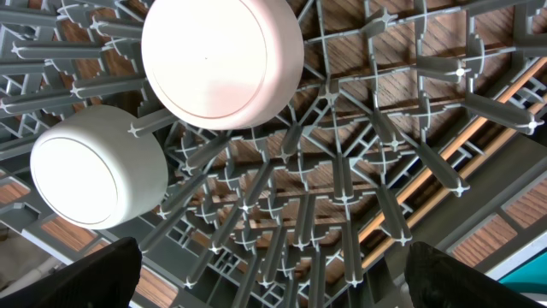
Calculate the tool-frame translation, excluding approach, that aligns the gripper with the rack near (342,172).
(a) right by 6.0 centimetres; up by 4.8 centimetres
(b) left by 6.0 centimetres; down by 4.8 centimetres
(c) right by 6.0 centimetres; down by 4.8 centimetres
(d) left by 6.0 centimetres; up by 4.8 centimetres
c
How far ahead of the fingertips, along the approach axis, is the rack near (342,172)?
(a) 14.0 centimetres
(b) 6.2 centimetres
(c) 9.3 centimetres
a
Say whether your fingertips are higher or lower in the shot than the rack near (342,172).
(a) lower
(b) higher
a
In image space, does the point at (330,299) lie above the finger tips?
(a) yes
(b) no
b
